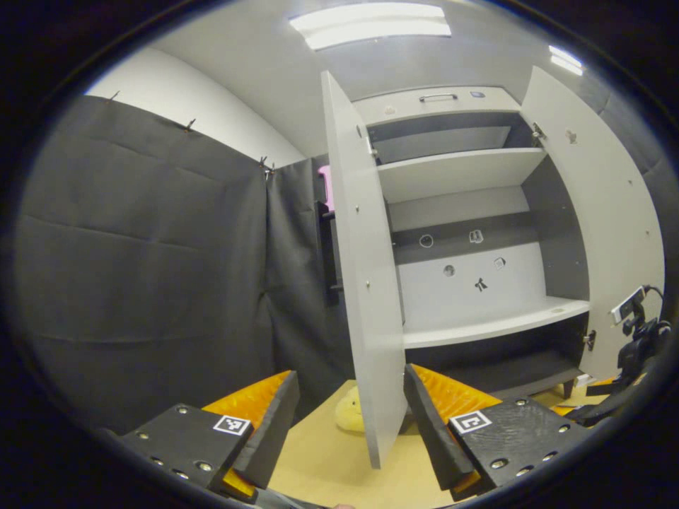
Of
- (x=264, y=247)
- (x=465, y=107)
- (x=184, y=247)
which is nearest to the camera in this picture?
(x=465, y=107)

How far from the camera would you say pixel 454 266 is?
568 millimetres

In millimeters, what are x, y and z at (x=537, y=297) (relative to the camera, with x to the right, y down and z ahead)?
(571, 139, 454)

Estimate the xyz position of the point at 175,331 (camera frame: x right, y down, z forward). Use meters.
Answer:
(-0.525, 0.273, 0.542)

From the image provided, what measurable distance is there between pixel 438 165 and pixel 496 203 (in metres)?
0.253

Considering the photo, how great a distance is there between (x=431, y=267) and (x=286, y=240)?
0.586 meters

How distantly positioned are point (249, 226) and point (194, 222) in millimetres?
271

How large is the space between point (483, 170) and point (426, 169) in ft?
0.552

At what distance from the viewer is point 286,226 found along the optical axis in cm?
92.5

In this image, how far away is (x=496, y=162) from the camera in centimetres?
42.8

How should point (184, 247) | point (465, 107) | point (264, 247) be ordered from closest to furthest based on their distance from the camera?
point (465, 107) < point (184, 247) < point (264, 247)

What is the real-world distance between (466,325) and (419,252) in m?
0.270

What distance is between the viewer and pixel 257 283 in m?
0.875

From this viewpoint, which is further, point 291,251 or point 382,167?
point 291,251

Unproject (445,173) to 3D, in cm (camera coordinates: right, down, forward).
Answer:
(27.1, -23.8, 50.1)

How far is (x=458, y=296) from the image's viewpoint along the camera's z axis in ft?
1.806

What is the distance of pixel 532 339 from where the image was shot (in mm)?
419

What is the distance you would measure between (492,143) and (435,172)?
34.8cm

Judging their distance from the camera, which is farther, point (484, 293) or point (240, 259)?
point (240, 259)

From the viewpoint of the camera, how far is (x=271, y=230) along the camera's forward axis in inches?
37.45

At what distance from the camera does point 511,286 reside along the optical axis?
1.620ft

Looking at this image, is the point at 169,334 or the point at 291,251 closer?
the point at 169,334

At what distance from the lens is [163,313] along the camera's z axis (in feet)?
1.728
